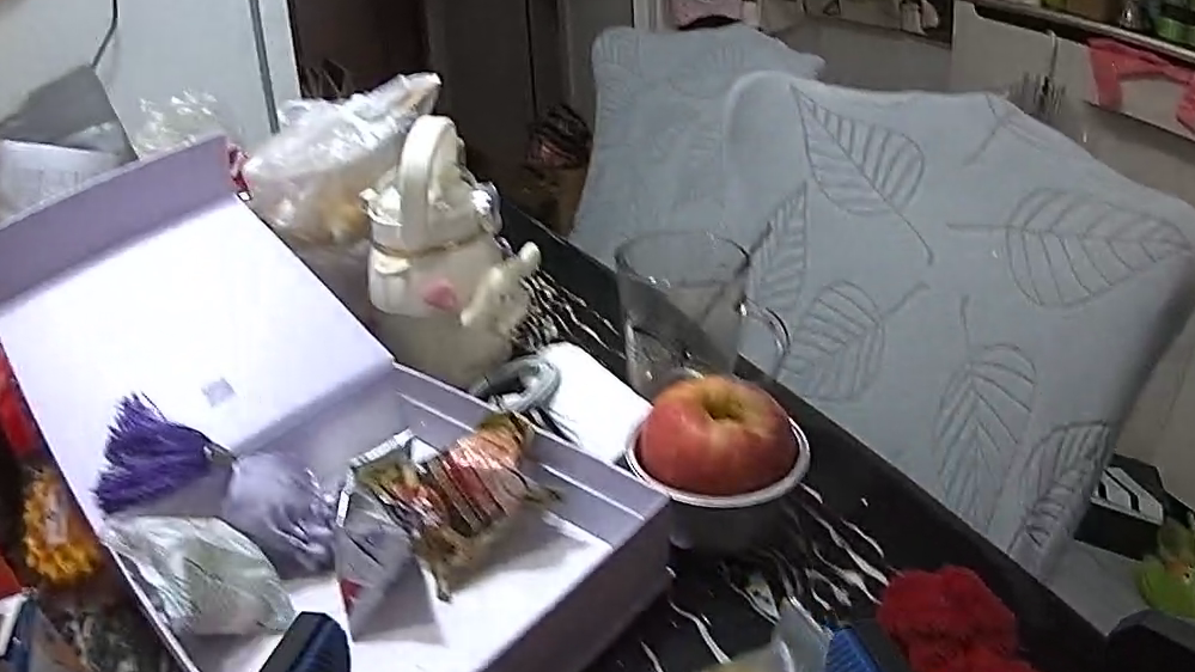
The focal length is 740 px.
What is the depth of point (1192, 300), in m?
0.340
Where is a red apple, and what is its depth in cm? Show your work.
Pixel: (713, 433)
Opposite edges: (638, 436), (794, 436)
Apparent size = 794 - 638 = 156 px
Actual size ≈ 8.1 cm
Depth = focal length · actual size / apparent size = 740 · 8.1 / 156 = 38.4 cm
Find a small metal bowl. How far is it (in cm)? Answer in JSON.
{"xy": [713, 525], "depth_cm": 36.7}
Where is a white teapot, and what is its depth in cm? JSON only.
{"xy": [447, 287], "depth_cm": 47.4}
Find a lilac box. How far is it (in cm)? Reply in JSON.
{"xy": [148, 282], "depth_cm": 45.1}
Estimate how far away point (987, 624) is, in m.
0.275
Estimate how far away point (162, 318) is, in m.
0.437
